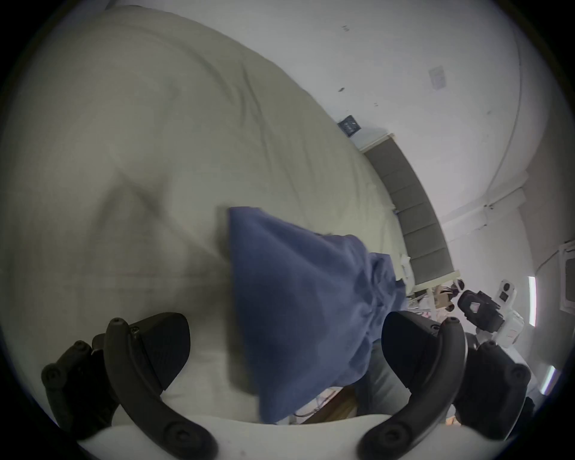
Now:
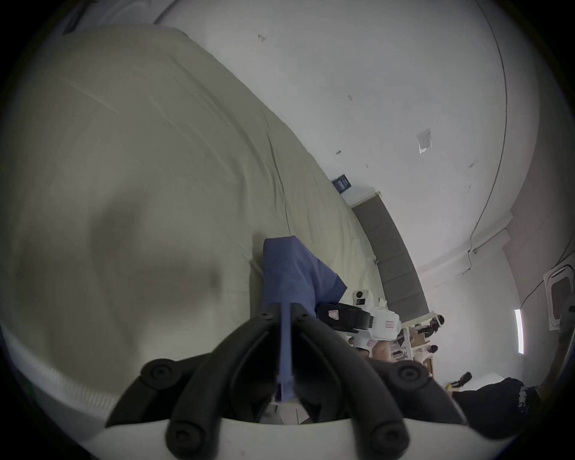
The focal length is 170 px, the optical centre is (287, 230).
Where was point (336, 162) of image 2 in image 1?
[340, 102]
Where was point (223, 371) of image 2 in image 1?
on the gripper
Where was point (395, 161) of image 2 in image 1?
[407, 101]
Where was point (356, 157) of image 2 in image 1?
[363, 95]
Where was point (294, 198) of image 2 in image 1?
[275, 117]
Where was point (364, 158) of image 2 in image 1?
[372, 96]
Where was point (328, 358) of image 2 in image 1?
on the gripper
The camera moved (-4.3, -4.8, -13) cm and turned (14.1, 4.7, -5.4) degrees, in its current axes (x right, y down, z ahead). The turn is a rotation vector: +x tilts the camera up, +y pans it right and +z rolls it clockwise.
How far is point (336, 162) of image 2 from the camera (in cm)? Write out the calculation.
Same point in image 1: (340, 102)
Lens distortion: too large to triangulate
Depth: about 123.6 cm
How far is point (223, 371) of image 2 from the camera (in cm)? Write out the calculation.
Same point in image 1: it moves with the camera, so can't triangulate
Depth: about 4.5 cm
